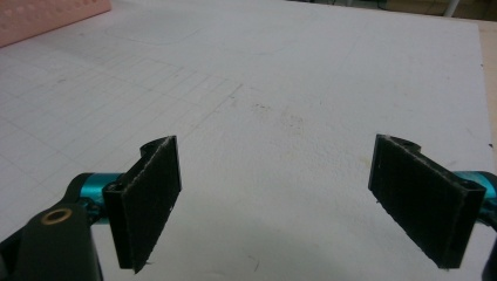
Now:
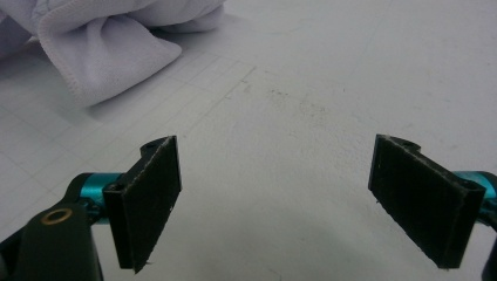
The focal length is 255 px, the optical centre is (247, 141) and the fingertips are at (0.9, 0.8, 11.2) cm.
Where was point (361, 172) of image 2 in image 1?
[332, 173]
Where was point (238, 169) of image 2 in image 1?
[224, 173]
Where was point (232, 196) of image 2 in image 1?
[219, 196]
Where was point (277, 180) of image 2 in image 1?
[258, 182]
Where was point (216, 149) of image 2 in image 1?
[205, 156]
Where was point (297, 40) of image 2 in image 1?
[280, 59]
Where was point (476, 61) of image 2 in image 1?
[438, 76]
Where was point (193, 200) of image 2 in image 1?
[185, 202]
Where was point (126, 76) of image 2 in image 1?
[124, 93]
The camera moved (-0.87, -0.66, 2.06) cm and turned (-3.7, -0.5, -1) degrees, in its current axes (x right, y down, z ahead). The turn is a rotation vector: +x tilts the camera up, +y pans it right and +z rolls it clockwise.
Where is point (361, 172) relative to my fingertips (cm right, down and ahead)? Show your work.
In image 1: (332, 173)
Lens distortion: small
With the camera's turn undone = (332, 173) rotated by (3.7, 0.5, 1) degrees = (334, 158)
Parallax in x = 334 - 361 = -27 px
Pixels from centre = 334 - 247 = 87 px
Depth = (focal length · move right - pixels from centre · move ahead) / parallax = (255 · (-0.87) - 87 · 2.06) / (-27) = (-221.85 - 179.22) / (-27) = -401.07 / (-27) = 14.9 cm
Right of the camera = (x - centre x) · depth / focal length = (361 - 247) · 14.9 / 255 = 6.7 cm
Down from the camera = (y - centre y) · depth / focal length = (172 - 141) · 14.9 / 255 = 1.8 cm
From the fingertips = (right, down, depth) - fingertips = (6.7, 1.8, 14.9) - (0.9, 0.8, 11.2) = (5.8, 1.0, 3.7) cm
Between the fingers? no
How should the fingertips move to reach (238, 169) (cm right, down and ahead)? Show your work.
In image 1: (224, 173)
Lens distortion: small
With the camera's turn undone = (224, 173) rotated by (3.7, 0.5, 1) degrees = (226, 156)
Parallax in y = 156 - 169 = -13 px
Pixels from centre = 156 - 141 = 15 px
Depth = (focal length · move down - pixels from centre · move ahead) / parallax = (255 · (-0.66) - 15 · 2.06) / (-13) = (-168.3 - 30.9) / (-13) = -199.2 / (-13) = 15.3 cm
Right of the camera = (x - centre x) · depth / focal length = (238 - 247) · 15.3 / 255 = -0.5 cm
Down from the camera = (y - centre y) · depth / focal length = (169 - 141) · 15.3 / 255 = 1.7 cm
From the fingertips = (right, down, depth) - fingertips = (-0.5, 1.7, 15.3) - (0.9, 0.8, 11.2) = (-1.4, 0.9, 4.1) cm
Between the fingers? no
